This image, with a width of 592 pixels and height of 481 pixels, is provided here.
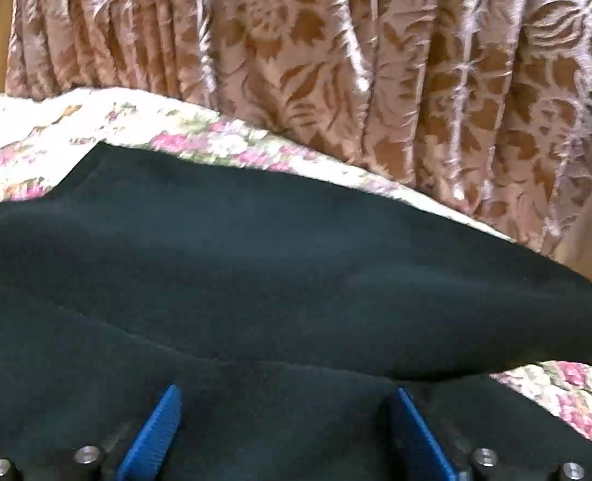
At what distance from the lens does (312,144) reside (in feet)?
1.511

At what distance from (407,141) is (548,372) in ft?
1.064

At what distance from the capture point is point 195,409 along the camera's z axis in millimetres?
103

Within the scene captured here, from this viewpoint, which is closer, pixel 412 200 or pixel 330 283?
pixel 330 283

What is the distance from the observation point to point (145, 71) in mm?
429

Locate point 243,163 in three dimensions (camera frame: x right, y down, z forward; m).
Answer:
(-0.052, -0.079, 0.333)

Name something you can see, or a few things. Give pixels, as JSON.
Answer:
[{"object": "black pants", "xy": [235, 266]}]

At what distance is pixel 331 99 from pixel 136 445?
1.376 ft

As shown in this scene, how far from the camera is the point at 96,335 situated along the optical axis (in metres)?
0.118

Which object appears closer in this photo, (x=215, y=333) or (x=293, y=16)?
(x=215, y=333)

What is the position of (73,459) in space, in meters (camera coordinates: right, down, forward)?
(-0.056, 0.051, 0.055)

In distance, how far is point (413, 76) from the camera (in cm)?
35.6

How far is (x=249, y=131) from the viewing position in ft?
1.440

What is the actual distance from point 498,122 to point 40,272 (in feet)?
1.577

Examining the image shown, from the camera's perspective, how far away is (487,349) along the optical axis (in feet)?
0.523

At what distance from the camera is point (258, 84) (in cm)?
43.1

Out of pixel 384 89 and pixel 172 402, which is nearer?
pixel 172 402

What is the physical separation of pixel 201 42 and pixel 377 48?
9.33 inches
